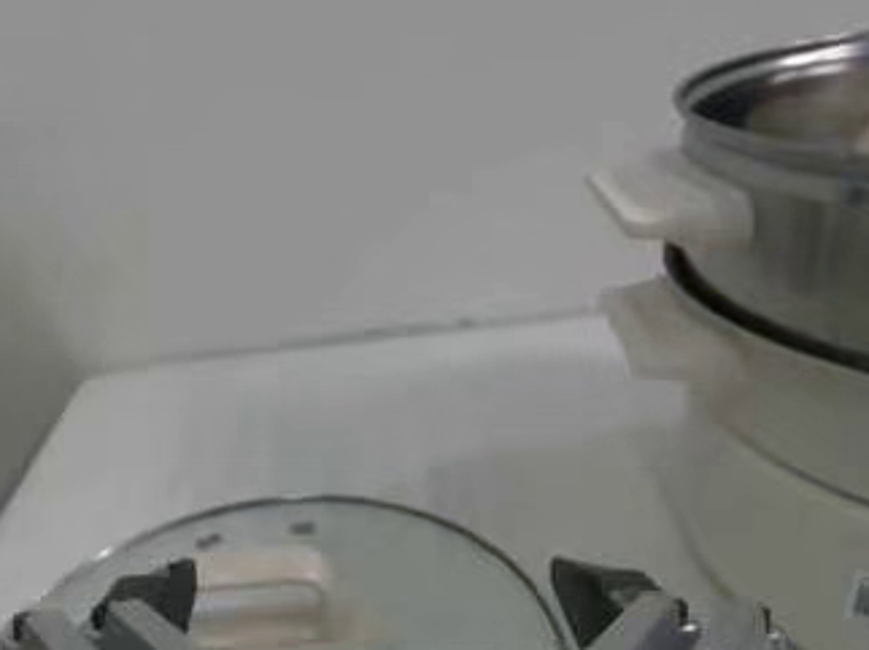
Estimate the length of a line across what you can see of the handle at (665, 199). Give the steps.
True size ≈ 5.8 cm
Edge pixels: (597, 199), (746, 199)
Size in pixels = 746 − 597 = 149 px
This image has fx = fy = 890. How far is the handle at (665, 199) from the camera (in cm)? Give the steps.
Depth = focal length × true size ÷ size in pixels = 890 × 5.8 ÷ 149 = 34.6 cm
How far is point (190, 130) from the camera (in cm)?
65.5
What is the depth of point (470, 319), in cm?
72.1
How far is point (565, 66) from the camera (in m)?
0.630
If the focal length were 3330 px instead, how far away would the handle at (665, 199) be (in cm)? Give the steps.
Depth = focal length × true size ÷ size in pixels = 3330 × 5.8 ÷ 149 = 129.6 cm
